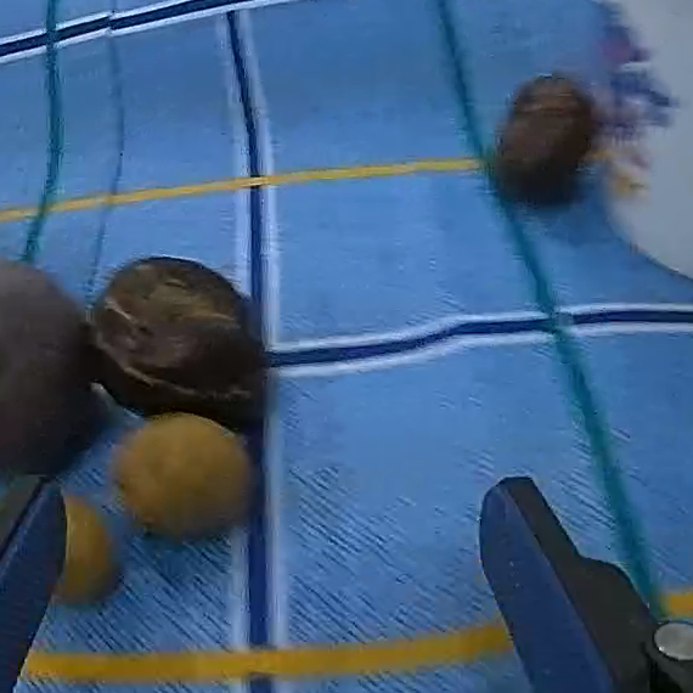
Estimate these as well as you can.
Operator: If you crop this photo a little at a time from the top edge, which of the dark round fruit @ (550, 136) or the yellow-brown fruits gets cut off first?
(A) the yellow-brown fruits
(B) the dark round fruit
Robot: B
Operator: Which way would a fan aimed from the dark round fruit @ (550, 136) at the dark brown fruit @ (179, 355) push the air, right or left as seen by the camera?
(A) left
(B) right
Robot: A
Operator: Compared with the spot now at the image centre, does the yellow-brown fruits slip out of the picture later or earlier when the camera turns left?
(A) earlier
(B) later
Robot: B
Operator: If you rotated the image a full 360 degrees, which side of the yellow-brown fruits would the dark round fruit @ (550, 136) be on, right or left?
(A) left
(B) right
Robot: B
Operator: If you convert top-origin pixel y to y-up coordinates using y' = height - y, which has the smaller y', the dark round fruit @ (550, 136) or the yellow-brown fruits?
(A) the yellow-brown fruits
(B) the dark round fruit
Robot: A
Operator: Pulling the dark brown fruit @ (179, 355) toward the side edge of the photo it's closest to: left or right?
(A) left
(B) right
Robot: A
